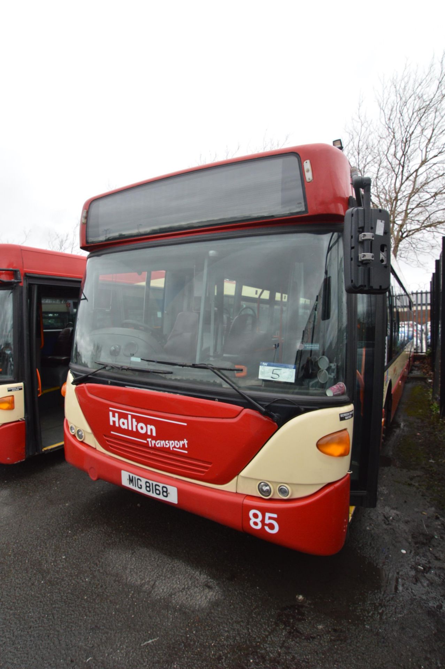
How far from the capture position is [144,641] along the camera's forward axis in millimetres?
2268

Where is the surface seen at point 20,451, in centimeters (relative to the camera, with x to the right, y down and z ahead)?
(-230, 133, 436)

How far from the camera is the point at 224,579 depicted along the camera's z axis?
2.82m

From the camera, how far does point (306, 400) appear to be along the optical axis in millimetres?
2344

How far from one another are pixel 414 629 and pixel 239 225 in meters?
2.82

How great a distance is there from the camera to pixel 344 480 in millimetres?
2467

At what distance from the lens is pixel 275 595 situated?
2.66m

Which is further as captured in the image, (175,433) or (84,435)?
(84,435)

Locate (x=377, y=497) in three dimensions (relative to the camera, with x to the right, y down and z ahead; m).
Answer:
(1.67, 1.76, 4.13)

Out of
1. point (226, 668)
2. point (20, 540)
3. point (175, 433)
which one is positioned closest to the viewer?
point (226, 668)

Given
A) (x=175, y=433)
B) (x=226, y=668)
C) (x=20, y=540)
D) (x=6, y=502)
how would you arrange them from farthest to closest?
1. (x=6, y=502)
2. (x=20, y=540)
3. (x=175, y=433)
4. (x=226, y=668)

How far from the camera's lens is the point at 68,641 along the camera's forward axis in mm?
2271

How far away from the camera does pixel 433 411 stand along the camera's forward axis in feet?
24.6

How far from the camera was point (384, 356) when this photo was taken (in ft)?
9.80

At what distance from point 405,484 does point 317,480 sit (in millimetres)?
2735

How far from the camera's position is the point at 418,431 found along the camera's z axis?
21.1ft

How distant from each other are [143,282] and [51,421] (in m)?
4.01

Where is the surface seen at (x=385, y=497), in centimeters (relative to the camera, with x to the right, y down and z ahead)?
(176, 176, 414)

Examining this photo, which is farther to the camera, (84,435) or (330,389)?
(84,435)

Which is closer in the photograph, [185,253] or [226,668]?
[226,668]

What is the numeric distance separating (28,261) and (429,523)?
16.4 ft

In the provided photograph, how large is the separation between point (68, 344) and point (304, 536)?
16.5 ft

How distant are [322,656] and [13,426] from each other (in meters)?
3.66
